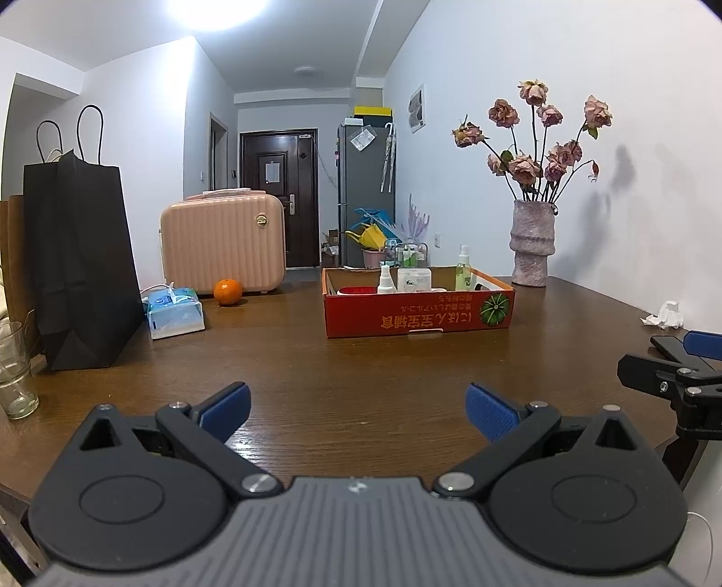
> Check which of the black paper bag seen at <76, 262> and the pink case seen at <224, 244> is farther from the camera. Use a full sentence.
Between the pink case seen at <224, 244> and the black paper bag seen at <76, 262>, the one that lies farther from the camera is the pink case.
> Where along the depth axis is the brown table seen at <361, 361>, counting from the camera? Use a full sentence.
The range from the camera to the brown table seen at <361, 361> is 44.3 cm.
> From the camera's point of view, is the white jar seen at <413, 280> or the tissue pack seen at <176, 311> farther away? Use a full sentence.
From the camera's viewpoint, the farther of the tissue pack seen at <176, 311> and the white jar seen at <413, 280> is the white jar.
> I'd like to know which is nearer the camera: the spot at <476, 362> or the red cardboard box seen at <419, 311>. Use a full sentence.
Comparing the spot at <476, 362> with the red cardboard box seen at <419, 311>, the nearer to the camera is the spot at <476, 362>.
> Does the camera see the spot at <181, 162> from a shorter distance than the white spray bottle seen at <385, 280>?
No.
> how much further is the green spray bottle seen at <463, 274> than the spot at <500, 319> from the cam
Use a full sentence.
Behind the spot at <500, 319>, at a greater camera distance, sits the green spray bottle seen at <463, 274>, by 11.8 cm.
